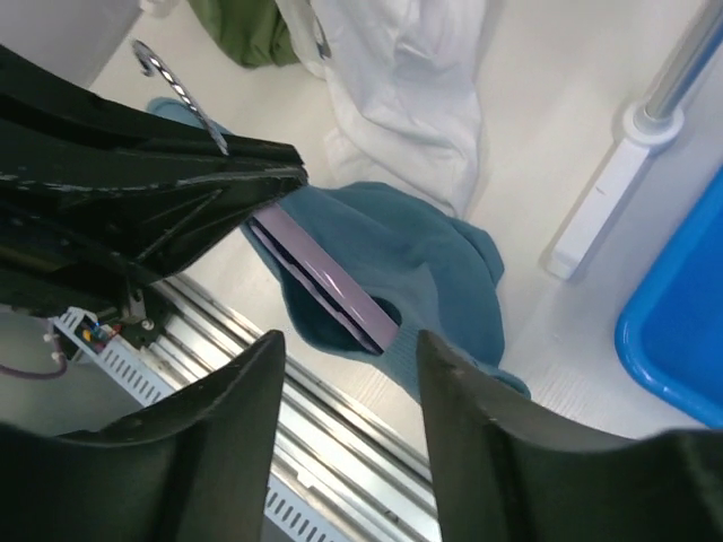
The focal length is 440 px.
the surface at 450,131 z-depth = 468 millimetres
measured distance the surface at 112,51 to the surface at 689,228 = 756 millimetres
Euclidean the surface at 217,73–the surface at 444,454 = 625 millimetres
